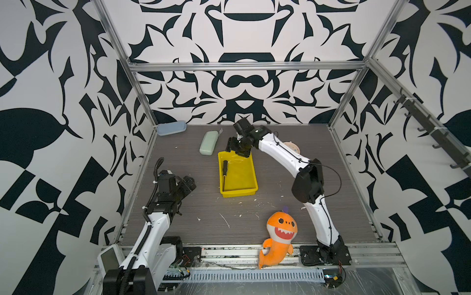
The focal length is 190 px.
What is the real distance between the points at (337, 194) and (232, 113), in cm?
81.0
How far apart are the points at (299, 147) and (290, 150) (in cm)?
48.2
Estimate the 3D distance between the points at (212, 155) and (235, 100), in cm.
37.2
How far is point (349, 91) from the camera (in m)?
1.061
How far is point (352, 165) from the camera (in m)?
1.094
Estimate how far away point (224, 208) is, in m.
0.892
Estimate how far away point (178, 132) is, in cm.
118.3
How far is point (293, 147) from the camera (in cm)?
108.4
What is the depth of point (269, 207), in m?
0.893
